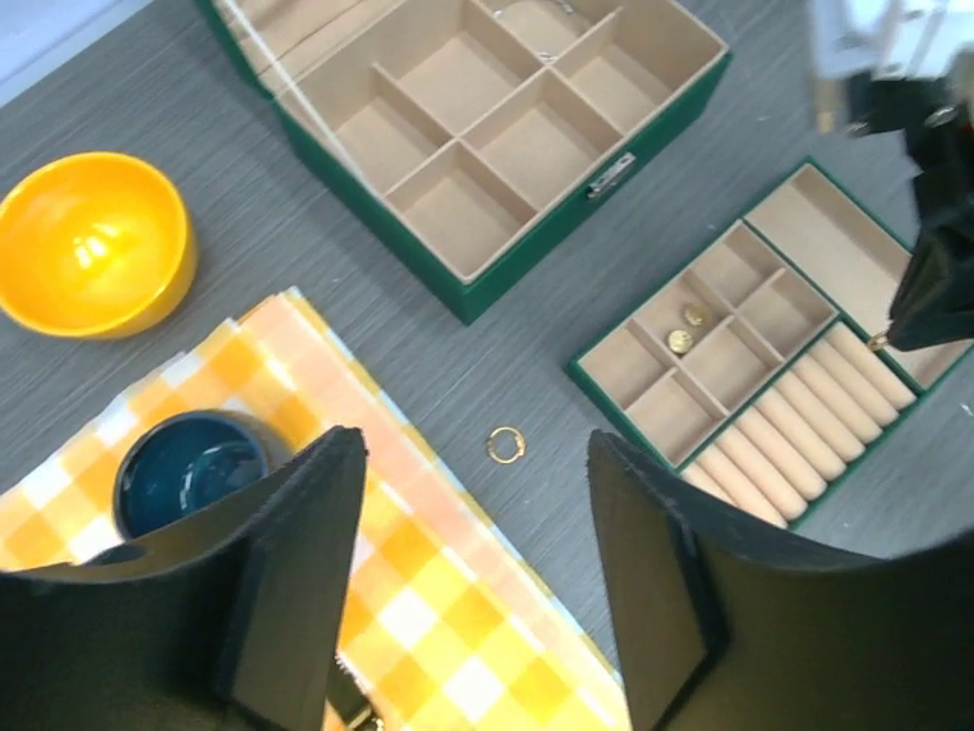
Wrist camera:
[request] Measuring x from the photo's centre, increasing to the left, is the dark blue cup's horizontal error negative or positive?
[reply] positive
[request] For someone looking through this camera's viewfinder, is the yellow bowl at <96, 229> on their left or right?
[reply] left
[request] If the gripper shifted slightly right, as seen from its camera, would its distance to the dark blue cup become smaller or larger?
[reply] larger
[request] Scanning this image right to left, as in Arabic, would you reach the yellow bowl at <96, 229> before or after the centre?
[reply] after
